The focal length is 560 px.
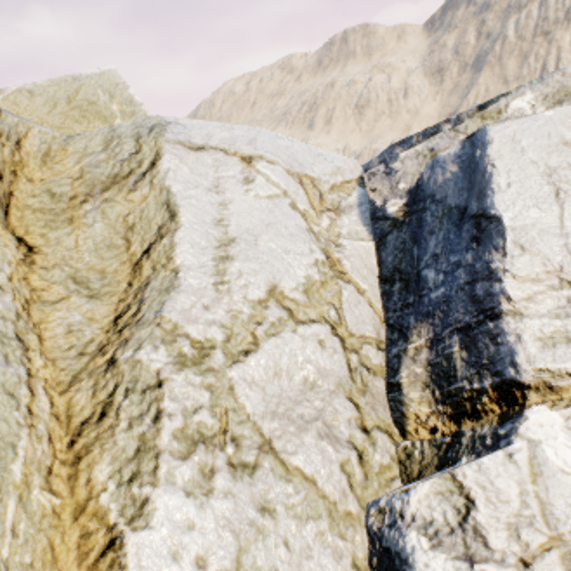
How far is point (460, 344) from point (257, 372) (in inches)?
76.0

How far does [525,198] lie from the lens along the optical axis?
17.6ft

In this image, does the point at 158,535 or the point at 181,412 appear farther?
the point at 181,412

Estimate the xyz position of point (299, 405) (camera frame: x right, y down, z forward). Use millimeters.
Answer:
(126, 1065, 5102)

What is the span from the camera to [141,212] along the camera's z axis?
601 centimetres

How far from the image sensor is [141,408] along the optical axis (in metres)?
4.22

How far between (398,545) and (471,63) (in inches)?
3223

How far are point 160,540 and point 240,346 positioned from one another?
181cm

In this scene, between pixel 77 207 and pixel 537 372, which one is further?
pixel 77 207

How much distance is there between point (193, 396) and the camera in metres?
4.52

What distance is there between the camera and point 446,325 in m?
5.56

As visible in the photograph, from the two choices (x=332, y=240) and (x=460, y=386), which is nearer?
(x=460, y=386)

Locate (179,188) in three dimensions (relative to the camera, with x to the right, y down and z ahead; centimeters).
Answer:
(-115, -107, 597)

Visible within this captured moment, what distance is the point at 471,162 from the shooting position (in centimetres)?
612

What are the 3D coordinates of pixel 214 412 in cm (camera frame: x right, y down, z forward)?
(-57, 100, 454)

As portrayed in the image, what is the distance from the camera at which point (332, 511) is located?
4.59 meters

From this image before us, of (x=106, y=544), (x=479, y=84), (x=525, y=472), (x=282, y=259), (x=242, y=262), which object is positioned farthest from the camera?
(x=479, y=84)

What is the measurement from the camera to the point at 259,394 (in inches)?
193

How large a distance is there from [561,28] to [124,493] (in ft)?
244

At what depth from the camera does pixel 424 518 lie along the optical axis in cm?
420

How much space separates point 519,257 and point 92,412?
3.88 meters

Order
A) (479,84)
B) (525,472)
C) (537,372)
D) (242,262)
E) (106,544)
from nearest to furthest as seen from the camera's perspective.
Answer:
(106,544) < (525,472) < (537,372) < (242,262) < (479,84)

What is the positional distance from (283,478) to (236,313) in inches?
60.4
